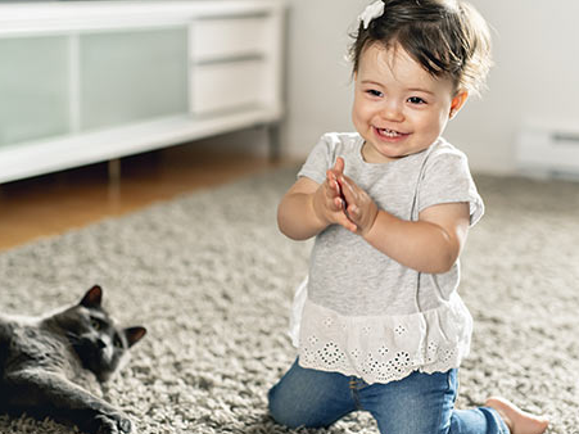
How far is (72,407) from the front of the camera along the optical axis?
1316mm

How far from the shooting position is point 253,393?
1502 millimetres

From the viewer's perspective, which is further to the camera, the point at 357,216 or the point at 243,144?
the point at 243,144

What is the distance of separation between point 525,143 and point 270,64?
1044mm

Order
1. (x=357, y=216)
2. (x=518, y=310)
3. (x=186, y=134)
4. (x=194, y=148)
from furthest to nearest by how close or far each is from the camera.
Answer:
(x=194, y=148)
(x=186, y=134)
(x=518, y=310)
(x=357, y=216)

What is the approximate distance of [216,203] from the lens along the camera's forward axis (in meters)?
2.89

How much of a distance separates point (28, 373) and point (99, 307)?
9.0 inches

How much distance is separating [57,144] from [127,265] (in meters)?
0.67

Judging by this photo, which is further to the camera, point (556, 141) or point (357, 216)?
point (556, 141)

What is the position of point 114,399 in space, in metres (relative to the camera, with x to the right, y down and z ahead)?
(-0.27, 0.29, 1.45)

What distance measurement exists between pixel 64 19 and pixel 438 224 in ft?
5.79

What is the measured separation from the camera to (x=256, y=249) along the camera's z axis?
238 centimetres

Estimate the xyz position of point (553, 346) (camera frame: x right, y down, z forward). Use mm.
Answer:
(504, 246, 1767)

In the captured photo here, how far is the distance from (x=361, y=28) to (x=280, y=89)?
8.42 ft

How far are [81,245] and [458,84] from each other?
54.3 inches

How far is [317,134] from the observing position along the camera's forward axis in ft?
12.5

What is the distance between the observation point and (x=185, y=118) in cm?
329

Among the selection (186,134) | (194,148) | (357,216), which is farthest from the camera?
(194,148)

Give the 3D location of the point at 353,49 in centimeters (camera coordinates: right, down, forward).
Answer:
(9, -23, 127)

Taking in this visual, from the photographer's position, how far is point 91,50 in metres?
2.81

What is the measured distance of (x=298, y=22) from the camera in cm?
377

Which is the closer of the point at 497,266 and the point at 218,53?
the point at 497,266

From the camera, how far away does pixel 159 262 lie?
2243 mm
